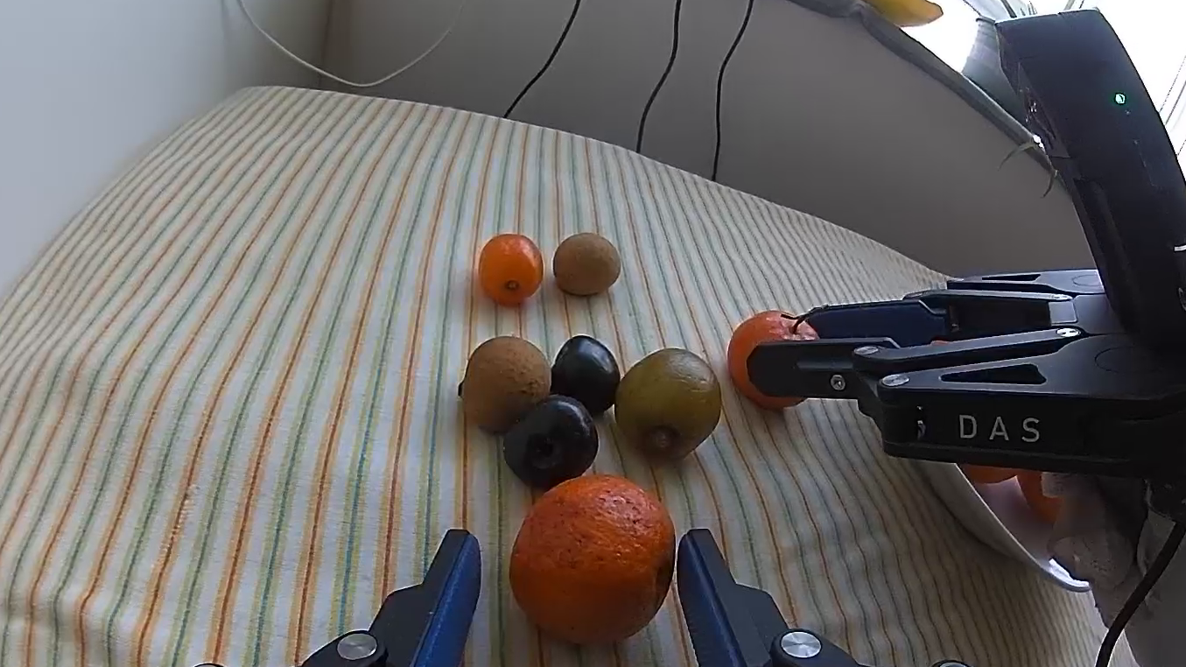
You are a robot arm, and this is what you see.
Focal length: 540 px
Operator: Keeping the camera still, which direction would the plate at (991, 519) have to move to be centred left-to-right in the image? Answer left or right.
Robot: left
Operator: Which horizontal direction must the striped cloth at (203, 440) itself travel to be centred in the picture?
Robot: right
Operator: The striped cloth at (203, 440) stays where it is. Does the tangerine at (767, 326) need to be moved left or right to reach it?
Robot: left
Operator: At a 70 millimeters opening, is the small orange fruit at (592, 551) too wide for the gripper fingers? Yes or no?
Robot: No.
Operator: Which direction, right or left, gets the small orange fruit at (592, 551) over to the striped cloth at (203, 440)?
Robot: left
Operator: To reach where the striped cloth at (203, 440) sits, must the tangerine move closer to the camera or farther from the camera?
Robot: closer
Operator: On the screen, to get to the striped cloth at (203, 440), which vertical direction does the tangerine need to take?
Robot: down
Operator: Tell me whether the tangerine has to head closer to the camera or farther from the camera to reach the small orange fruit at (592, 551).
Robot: closer
